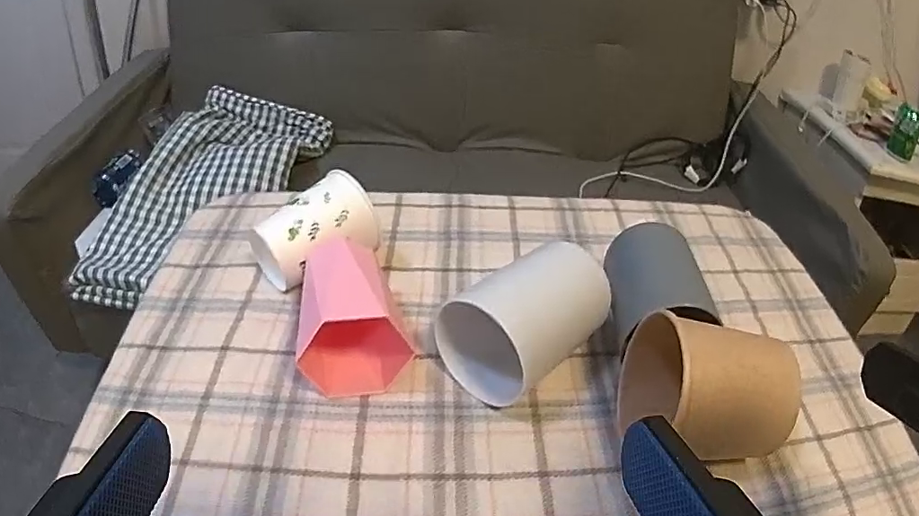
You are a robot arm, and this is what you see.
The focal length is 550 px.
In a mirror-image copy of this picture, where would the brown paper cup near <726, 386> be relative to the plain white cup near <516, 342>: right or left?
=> left
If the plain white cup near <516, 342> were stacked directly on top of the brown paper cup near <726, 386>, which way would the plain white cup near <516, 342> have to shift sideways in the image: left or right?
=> right
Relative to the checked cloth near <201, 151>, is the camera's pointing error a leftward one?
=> no
